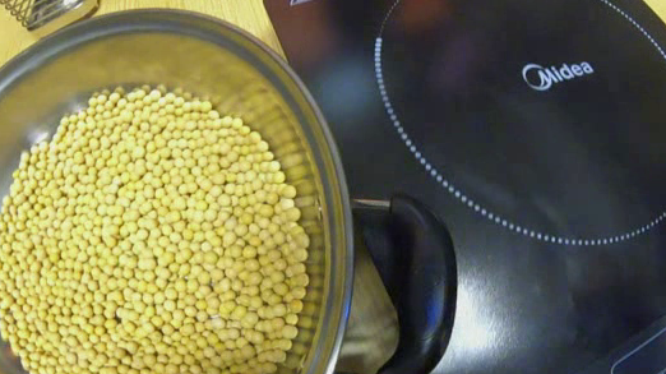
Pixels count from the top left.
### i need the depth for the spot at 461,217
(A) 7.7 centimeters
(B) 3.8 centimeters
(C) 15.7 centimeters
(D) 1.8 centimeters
C

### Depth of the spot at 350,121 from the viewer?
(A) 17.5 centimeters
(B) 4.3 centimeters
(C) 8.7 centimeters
A

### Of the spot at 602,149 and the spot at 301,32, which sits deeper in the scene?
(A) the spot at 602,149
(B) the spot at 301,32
B

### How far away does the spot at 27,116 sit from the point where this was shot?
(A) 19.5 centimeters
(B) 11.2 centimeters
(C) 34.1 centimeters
A

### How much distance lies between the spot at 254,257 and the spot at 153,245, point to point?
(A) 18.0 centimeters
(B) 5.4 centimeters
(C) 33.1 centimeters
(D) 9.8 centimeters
B

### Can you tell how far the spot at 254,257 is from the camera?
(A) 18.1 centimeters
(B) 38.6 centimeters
A

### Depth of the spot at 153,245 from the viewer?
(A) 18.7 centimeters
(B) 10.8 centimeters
A

